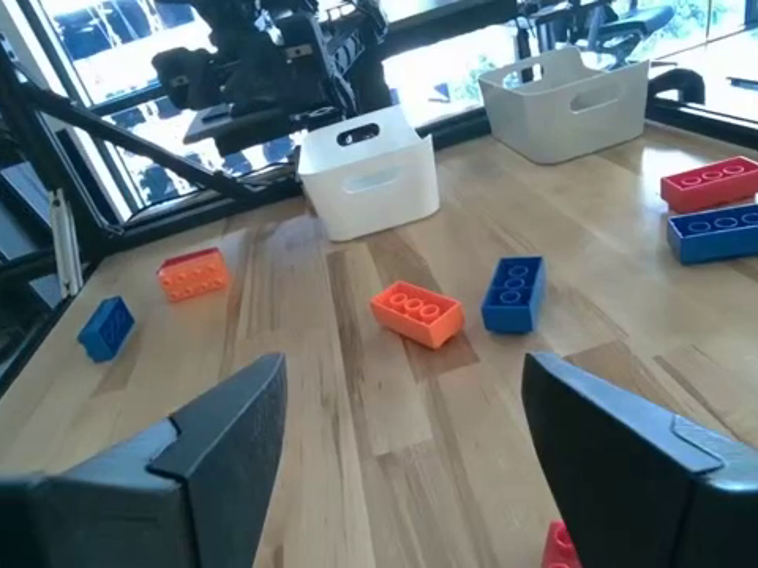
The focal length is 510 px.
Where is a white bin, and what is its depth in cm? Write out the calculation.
Pixel: (368, 179)
Endpoints: (306, 192), (433, 154)
Span in the image = √((433 - 306)² + (192 - 154)²) = 133 px
True span ≈ 13.1 cm
Distance = focal length · true span / span in the image = 510 · 13.1 / 133 = 50.2 cm
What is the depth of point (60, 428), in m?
0.394
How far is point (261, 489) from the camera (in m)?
0.086
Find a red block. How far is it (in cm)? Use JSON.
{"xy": [725, 182], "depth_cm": 39.1}
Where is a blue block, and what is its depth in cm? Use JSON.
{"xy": [736, 231], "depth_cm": 33.1}
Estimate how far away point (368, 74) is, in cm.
103.4
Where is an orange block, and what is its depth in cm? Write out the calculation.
Pixel: (420, 314)
Endpoints: (406, 335), (427, 290)
Span in the image = √((427 - 406)² + (335 - 290)²) = 50 px
True span ≈ 3.7 cm
Distance = focal length · true span / span in the image = 510 · 3.7 / 50 = 37.7 cm
